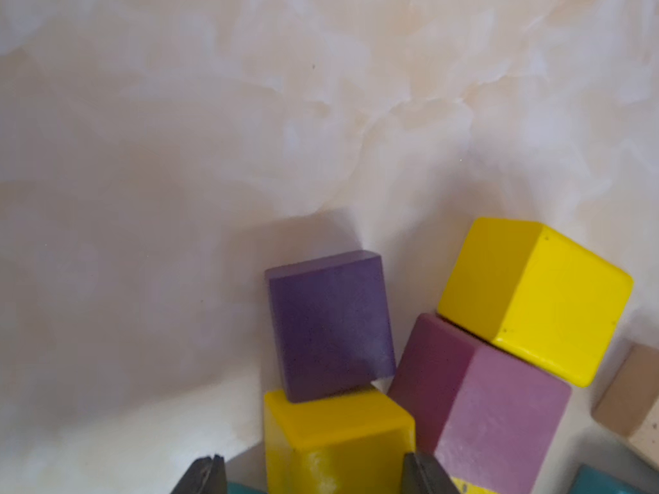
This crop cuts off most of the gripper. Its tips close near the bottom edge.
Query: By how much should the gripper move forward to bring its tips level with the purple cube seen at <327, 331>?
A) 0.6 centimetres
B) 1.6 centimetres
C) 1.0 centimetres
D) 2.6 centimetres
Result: D
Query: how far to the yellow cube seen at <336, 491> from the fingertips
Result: 0.7 centimetres
